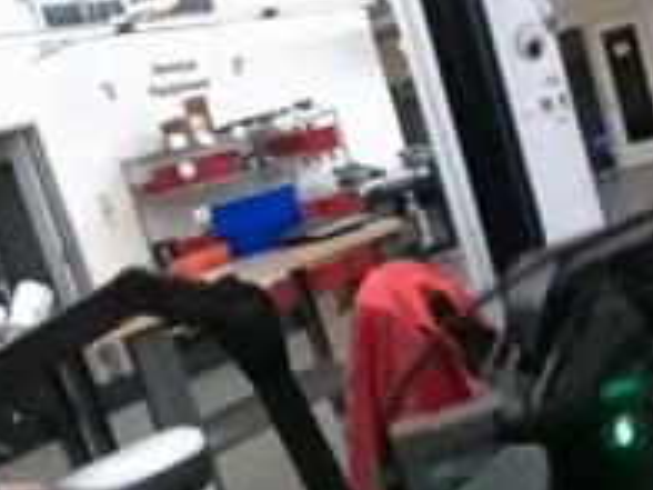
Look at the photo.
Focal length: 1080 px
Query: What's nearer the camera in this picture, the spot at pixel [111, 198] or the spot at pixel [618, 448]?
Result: spot at pixel [618, 448]
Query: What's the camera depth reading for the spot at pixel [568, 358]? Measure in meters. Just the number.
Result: 0.47
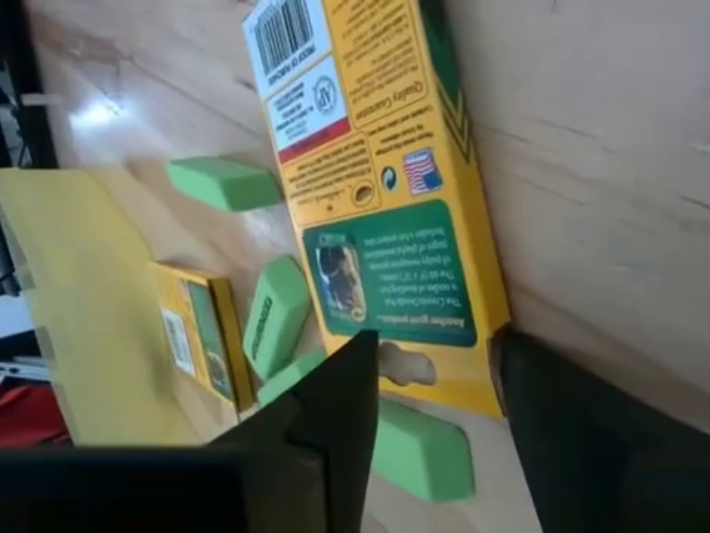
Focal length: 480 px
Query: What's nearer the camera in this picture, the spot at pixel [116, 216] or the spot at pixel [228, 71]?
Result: spot at pixel [228, 71]
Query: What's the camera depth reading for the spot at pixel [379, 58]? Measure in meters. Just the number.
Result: 0.10
